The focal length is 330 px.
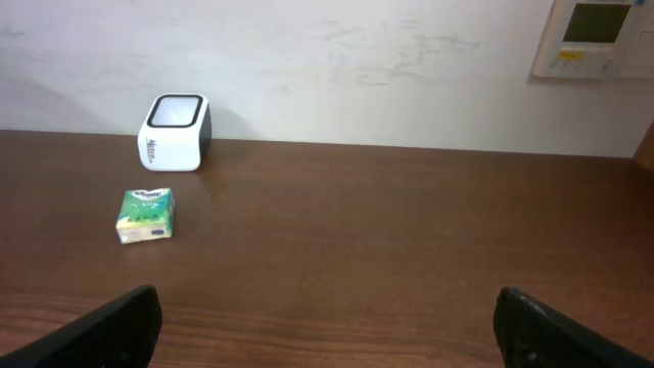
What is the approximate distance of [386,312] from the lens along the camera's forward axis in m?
0.30

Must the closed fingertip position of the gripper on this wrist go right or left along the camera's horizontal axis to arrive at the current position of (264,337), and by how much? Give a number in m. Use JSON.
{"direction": "left", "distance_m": 0.049}

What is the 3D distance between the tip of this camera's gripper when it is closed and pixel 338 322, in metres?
0.21

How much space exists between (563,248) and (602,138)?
1.238 ft

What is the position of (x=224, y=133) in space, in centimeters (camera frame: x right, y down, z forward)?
(-19.2, -9.5, 63.8)

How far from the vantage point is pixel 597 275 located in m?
0.35

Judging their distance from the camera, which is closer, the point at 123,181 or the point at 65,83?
the point at 123,181

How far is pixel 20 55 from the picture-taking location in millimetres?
577

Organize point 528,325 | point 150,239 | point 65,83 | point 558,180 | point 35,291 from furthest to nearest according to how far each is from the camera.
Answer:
1. point 65,83
2. point 558,180
3. point 150,239
4. point 35,291
5. point 528,325

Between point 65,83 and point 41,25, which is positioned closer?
point 41,25

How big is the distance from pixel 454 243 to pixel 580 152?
449 millimetres

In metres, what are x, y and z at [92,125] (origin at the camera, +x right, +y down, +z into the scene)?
(-0.448, -0.111, 0.636)

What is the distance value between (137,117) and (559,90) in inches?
30.49

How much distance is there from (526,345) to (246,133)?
0.61 metres

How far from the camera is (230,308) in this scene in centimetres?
29.6

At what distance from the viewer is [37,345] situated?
6.3cm

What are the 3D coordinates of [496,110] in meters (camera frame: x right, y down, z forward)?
(0.315, -0.132, 0.604)

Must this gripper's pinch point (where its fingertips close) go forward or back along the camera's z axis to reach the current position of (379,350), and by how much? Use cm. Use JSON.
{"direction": "forward", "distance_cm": 17.2}

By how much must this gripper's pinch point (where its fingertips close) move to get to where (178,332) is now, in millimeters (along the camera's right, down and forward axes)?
(-120, 89, 177)

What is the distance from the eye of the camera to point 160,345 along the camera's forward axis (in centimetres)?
26.2

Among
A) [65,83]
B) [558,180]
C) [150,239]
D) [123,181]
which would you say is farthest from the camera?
[65,83]

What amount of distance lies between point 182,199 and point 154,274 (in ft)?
0.46

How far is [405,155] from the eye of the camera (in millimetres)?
603

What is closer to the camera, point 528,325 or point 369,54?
point 528,325

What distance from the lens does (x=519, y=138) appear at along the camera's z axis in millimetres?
629

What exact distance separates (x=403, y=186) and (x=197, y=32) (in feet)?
1.38

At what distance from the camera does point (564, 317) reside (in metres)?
0.07
